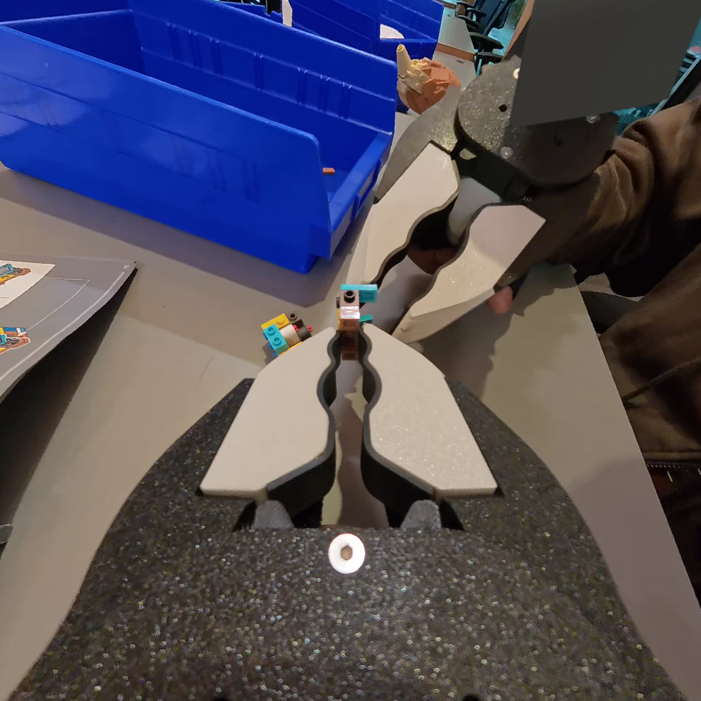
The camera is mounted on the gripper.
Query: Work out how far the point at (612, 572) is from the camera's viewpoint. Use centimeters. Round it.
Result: 16 centimeters.
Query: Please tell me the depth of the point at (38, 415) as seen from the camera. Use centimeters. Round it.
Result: 15 centimeters.
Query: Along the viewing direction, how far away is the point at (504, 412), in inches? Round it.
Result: 8 inches.
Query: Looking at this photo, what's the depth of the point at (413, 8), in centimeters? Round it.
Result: 66 centimeters.
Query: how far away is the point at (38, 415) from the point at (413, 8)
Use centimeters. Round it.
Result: 99 centimeters.
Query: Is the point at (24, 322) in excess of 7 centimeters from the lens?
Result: Yep.
